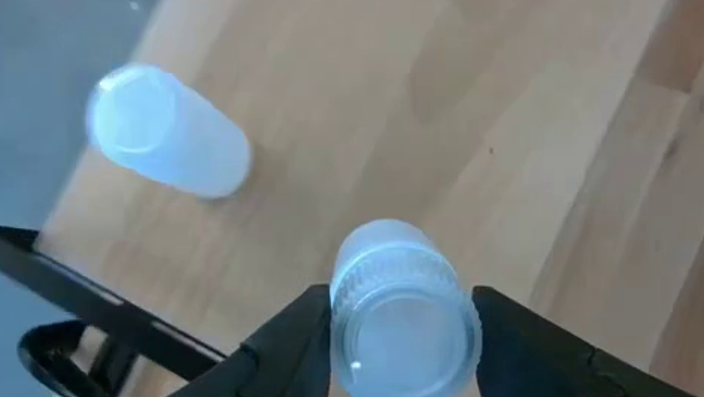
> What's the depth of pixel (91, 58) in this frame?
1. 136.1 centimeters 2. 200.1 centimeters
1.
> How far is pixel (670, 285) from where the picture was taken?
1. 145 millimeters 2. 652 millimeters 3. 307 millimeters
3.
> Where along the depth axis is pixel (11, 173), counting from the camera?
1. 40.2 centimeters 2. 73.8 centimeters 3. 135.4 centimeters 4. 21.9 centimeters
3.
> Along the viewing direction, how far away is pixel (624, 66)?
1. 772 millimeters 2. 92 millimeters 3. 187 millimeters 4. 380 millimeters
3.
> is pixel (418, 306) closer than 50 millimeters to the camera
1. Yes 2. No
2.
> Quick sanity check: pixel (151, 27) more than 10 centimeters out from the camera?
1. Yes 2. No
1.
